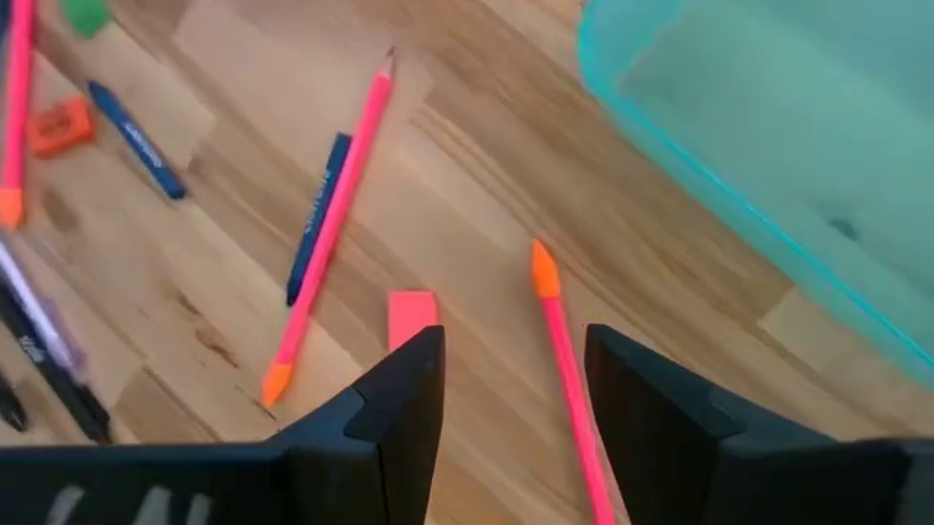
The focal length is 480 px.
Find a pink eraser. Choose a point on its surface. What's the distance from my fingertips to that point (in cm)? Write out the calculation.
Where the fingertips would meet: pixel (520, 344), depth ≈ 10.9 cm
Pink eraser: pixel (413, 317), depth ≈ 22.3 cm
Forward = object depth − fingertip depth = 22.3 − 10.9 = 11.4 cm
Right of the fingertips ≈ -3.9 cm
Down from the fingertips ≈ 0.7 cm
Distance = √(forward² + right² + down²) = √(11.4² + (-3.9)² + 0.7²) = 12.1 cm
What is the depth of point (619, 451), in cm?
8.8
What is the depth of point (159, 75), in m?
0.257
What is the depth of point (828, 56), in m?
0.177
